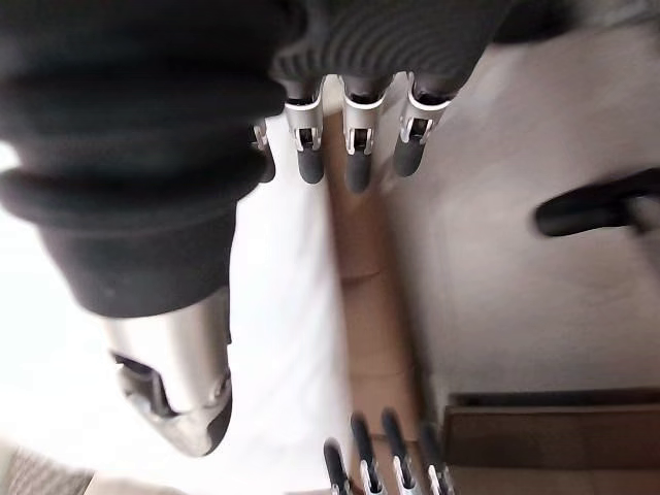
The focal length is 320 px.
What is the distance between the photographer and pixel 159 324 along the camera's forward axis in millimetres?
109

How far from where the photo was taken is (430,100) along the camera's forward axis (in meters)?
0.125

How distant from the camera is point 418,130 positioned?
14.4 centimetres

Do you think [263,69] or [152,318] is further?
[152,318]

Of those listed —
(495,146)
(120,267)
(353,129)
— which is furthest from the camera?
(495,146)

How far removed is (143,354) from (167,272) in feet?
0.130

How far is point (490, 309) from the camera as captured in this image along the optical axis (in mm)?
711

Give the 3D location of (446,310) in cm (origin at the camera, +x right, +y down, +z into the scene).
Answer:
(30.1, 10.9, 74.7)

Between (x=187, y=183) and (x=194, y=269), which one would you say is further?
(x=194, y=269)

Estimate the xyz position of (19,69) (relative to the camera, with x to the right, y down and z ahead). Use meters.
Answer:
(-0.043, -0.028, 0.047)

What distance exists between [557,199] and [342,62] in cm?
69.8

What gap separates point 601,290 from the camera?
0.623 m

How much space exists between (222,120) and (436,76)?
75mm

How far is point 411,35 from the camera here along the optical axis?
0.236 feet

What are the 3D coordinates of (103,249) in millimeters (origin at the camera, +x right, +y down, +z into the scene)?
(-56, -4, 87)

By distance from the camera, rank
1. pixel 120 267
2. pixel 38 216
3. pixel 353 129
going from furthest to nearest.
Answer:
1. pixel 353 129
2. pixel 120 267
3. pixel 38 216

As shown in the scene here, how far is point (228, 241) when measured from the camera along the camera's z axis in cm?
10.7

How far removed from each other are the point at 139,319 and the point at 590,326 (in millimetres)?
821

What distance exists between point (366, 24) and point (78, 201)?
0.066 meters

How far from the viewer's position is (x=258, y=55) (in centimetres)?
6.2

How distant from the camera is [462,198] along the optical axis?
2.203 ft

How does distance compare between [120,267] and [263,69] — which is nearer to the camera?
[263,69]

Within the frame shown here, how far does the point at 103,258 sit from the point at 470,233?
711 millimetres
